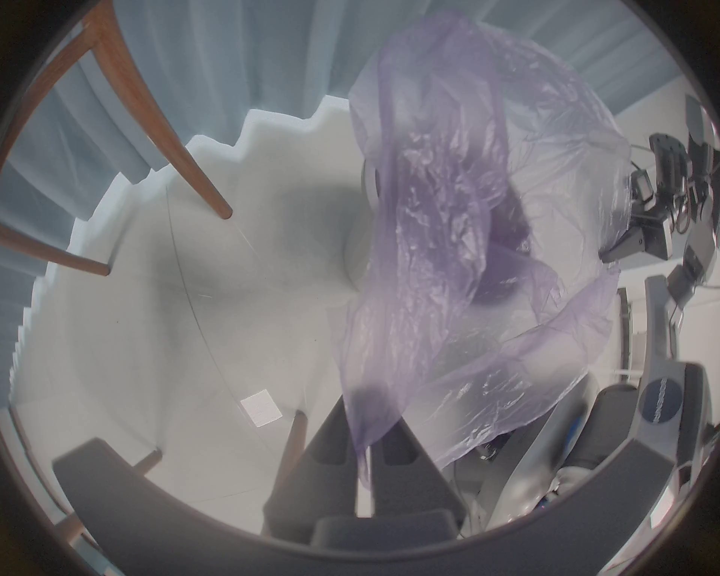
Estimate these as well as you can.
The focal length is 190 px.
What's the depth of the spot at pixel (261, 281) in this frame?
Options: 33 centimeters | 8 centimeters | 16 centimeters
33 centimeters

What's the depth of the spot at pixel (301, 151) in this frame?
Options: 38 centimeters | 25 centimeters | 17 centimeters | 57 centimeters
38 centimeters

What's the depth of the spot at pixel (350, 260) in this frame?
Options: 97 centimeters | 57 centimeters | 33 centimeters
33 centimeters

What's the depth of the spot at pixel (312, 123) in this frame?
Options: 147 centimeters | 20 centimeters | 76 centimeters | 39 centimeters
39 centimeters

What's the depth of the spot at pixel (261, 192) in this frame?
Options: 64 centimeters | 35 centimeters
35 centimeters

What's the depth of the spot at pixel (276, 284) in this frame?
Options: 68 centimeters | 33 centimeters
33 centimeters

